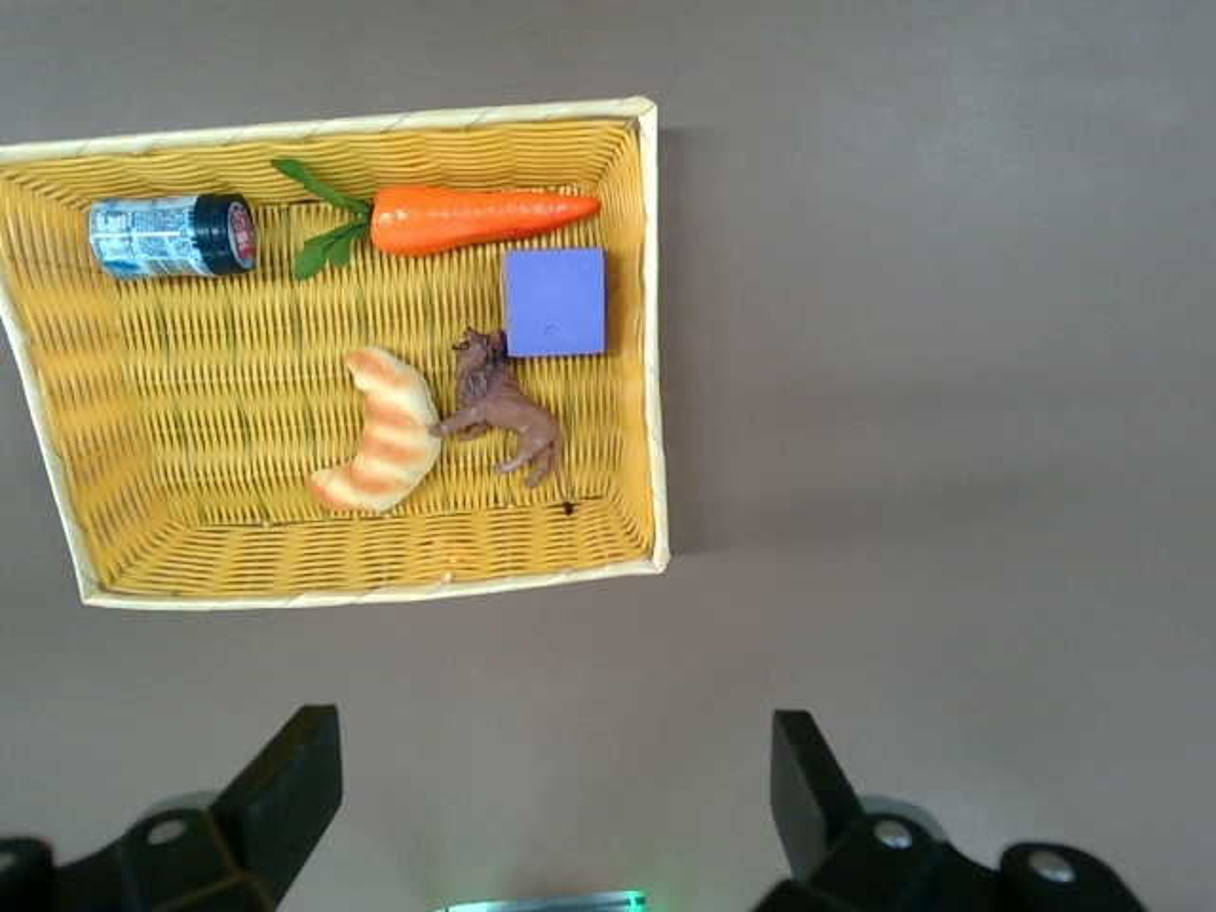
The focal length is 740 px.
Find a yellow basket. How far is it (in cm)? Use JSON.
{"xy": [187, 398], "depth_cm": 50.4}
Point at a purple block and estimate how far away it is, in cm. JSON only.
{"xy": [555, 285], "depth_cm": 44.0}
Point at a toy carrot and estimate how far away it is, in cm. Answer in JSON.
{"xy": [407, 219], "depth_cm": 44.8}
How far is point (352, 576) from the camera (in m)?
0.495
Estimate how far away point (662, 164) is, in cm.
48.3
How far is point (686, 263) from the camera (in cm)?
50.0
